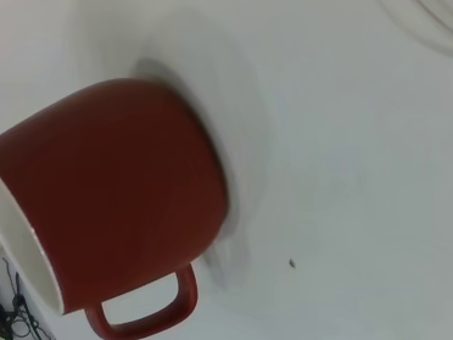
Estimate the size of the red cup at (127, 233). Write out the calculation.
Physical span ≈ 12.6 cm
Edge pixels: (58, 101), (175, 324)
Span in the image = √((175 − 58)² + (324 − 101)²) = 252 px
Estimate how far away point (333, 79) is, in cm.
24.0
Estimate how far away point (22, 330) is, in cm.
170.3
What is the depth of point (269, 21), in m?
0.254
